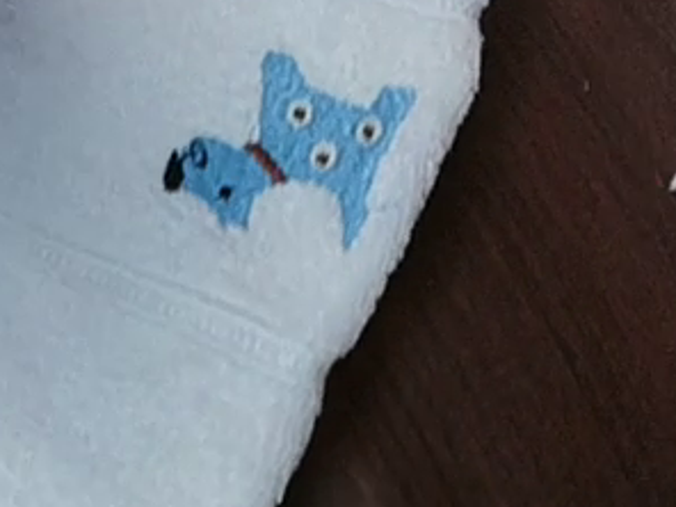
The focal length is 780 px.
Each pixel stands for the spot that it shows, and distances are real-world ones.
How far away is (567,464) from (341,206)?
2.56 inches

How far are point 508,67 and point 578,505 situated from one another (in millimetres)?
88

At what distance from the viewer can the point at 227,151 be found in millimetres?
148

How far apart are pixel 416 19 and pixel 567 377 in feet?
0.24

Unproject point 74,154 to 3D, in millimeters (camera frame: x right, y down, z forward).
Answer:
(-55, -22, 156)

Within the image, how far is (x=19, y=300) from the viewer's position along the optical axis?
0.15 m

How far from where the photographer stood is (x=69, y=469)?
14.6 cm

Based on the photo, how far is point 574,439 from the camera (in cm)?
14.2

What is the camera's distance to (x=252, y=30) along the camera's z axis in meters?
0.15

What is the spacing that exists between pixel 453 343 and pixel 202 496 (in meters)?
0.06

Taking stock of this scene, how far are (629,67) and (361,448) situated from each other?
0.312 ft

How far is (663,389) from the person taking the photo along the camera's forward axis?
14.1 cm

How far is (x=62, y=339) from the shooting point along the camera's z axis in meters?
0.15

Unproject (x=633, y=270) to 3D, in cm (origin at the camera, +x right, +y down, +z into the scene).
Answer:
(5.8, 0.2, 14.6)

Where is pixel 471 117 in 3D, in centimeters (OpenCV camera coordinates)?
(2.7, -2.8, 15.5)

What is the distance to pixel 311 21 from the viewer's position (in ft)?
0.48

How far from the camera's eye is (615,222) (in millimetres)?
148

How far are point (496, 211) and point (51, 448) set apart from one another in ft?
0.33
